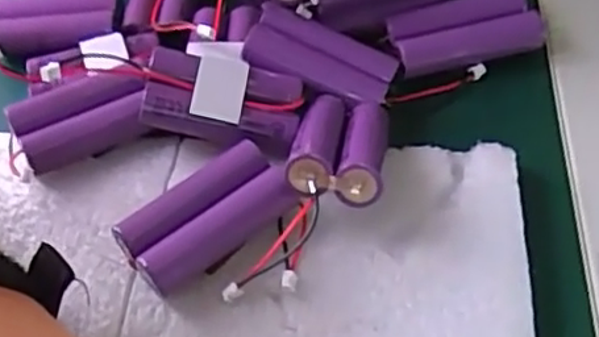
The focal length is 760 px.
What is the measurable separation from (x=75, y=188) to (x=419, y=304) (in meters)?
0.150

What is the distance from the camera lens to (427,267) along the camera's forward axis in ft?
0.953

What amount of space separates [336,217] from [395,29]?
0.109 metres

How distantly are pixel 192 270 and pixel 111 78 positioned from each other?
4.06 inches

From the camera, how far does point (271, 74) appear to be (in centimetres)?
33.5

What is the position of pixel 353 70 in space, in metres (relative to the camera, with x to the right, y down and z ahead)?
(0.023, -0.043, 0.347)

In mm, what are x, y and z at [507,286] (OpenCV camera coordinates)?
(74, 43, 283)

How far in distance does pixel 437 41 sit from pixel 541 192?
0.305ft

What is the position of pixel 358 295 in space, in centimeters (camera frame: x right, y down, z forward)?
(2.2, 4.7, 28.4)

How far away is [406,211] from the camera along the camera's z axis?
1.007ft

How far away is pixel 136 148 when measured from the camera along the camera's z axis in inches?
13.14

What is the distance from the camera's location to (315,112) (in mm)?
333

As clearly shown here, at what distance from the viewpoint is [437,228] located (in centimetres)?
30.1

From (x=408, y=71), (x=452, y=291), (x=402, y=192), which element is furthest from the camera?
(x=408, y=71)

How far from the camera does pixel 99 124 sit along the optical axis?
0.328 m

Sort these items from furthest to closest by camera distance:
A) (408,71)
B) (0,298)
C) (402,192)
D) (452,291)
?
(408,71), (402,192), (452,291), (0,298)

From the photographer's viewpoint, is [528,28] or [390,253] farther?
[528,28]

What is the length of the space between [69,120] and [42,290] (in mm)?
97

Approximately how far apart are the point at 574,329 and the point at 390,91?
13.6 centimetres

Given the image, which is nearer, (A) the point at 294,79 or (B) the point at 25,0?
(A) the point at 294,79

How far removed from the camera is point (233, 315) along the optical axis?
281 millimetres

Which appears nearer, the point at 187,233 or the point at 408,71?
the point at 187,233

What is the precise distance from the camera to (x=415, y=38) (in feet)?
1.195
